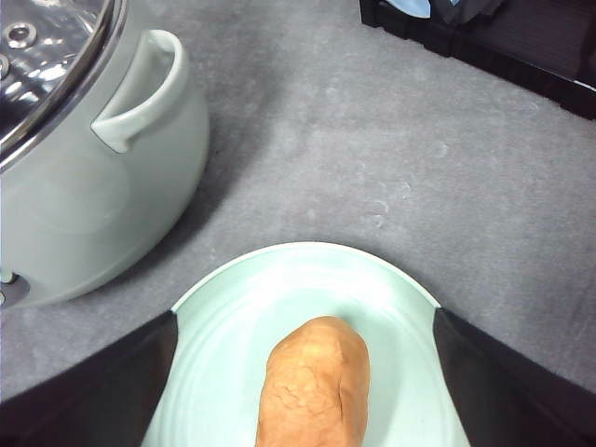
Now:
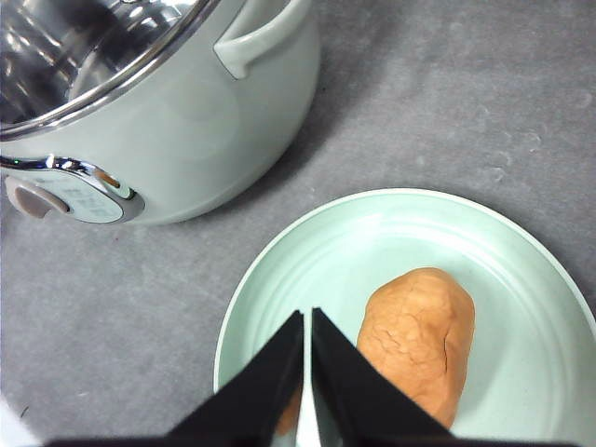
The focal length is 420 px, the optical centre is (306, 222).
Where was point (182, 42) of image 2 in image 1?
[55, 124]
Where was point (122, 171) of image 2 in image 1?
[4, 255]
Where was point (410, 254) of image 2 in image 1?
[309, 304]
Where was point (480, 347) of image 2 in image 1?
[379, 385]
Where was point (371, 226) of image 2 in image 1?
[270, 281]
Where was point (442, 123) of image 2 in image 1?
[327, 178]
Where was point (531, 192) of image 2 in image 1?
[407, 234]
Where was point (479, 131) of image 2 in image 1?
[359, 183]
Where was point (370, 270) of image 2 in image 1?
[273, 324]
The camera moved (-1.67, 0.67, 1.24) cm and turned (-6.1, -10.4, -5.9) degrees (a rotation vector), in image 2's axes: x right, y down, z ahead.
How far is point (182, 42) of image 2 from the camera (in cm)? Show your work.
Match in image 1: (55, 124)
Lens distortion: small
Corrected for the turn = (55, 124) rotated by (6.1, 10.4, 5.9) degrees = (156, 65)
Disparity in x = 156 − 182 = -26 px
Pixels from centre = 156 − 306 = -150 px
Depth = (focal length × move right − pixels from centre × move ahead) / disparity = (420 × (-1.67) − (-150) × 1.24) / (-26) = (-701.4 − (-186)) / (-26) = -515.4 / (-26) = 19.8 cm
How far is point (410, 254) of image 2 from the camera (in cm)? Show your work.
Match in image 1: (309, 304)
Lens distortion: small
Corrected for the turn = (309, 304) rotated by (6.1, 10.4, 5.9) degrees = (379, 263)
Disparity in x = 379 − 410 = -31 px
Pixels from centre = 379 − 306 = 73 px
Depth = (focal length × move right − pixels from centre × move ahead) / disparity = (420 × (-1.67) − 73 × 1.24) / (-31) = (-701.4 − 90.52) / (-31) = -791.92 / (-31) = 25.5 cm
